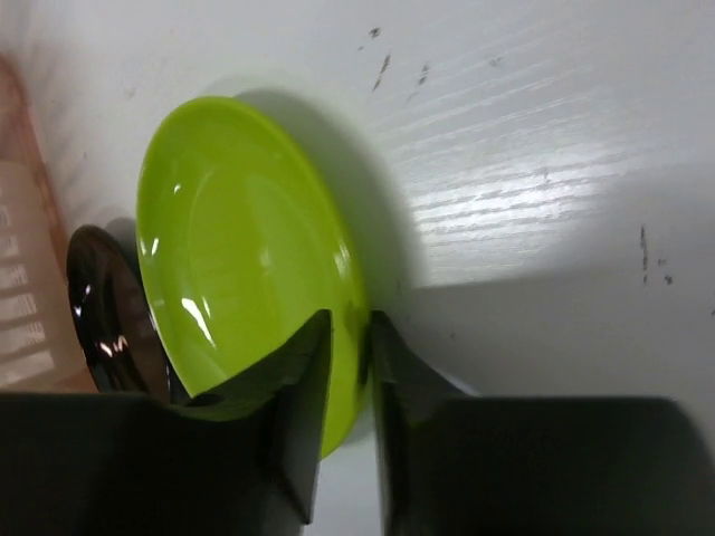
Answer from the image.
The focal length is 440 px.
### Next: the spot at pixel (305, 462) or the spot at pixel (560, 353), which is closer to the camera? Reply in plain English.
The spot at pixel (305, 462).

### Judging from the image, how far is the spot at pixel (207, 265) from the spot at pixel (630, 123)? Reply in plain English.
0.176 meters

### How far into the scene is the spot at pixel (207, 265), counting from the camera? Reply in plain English.
The spot at pixel (207, 265) sits about 0.205 meters away.

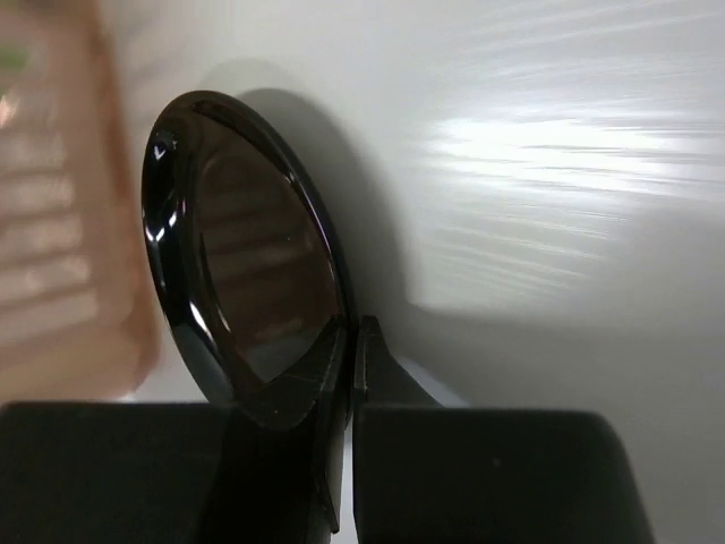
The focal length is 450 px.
### Next: the spot at pixel (435, 200) or the spot at pixel (568, 34), which is closer to the camera? Reply in plain English.
The spot at pixel (568, 34).

### Judging from the image, how far is the spot at pixel (414, 290) from the spot at pixel (417, 62)? Reply in plain English.
0.064 meters

### How far into the scene is the spot at pixel (179, 487), counting from the camera? Reply in plain English.
The spot at pixel (179, 487) sits about 0.030 meters away.

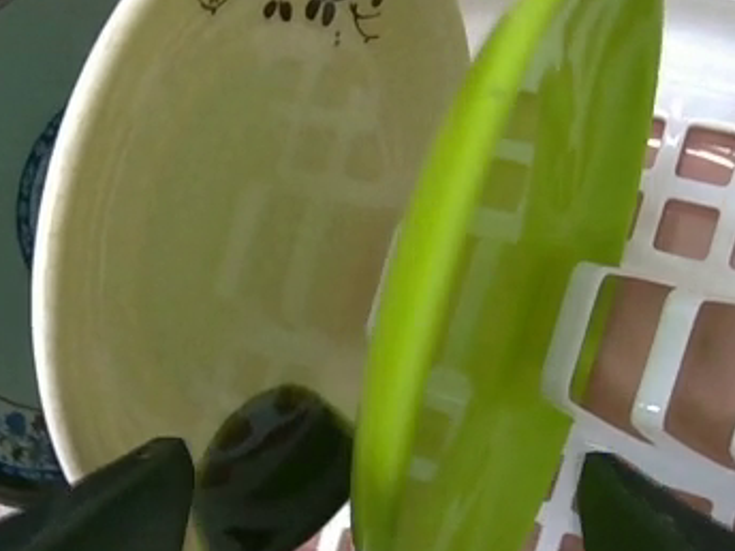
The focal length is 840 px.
### Judging from the image, how far is the spot at pixel (48, 20) from the spot at pixel (174, 265)? Reply in plain English.
0.062 meters

### How far into the scene is the spot at pixel (48, 20), counting from the camera? Reply in plain English.
The spot at pixel (48, 20) sits about 0.184 meters away.

